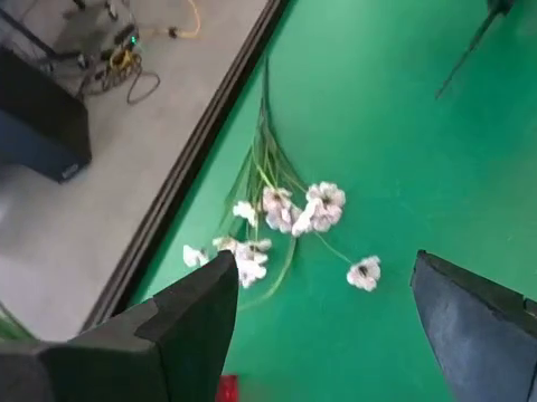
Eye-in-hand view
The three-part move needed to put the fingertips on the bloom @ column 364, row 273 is 49 millimetres to the right, 105 millimetres down and 174 millimetres forward.
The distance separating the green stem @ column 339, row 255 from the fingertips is 232 millimetres.
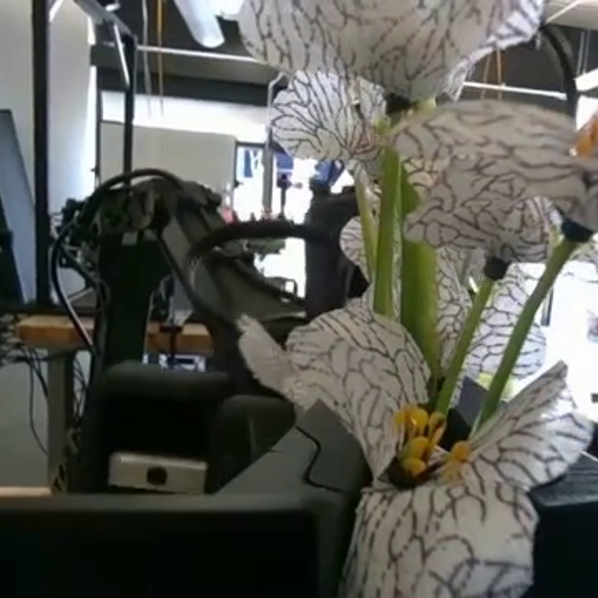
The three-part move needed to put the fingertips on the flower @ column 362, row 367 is 10 millimetres to the left, 13 millimetres up and 16 millimetres back.
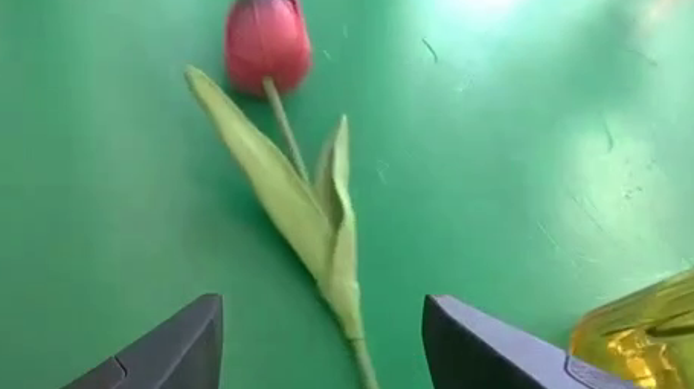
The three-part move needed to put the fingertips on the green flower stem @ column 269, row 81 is 19 millimetres to the left, 43 millimetres up and 118 millimetres forward.
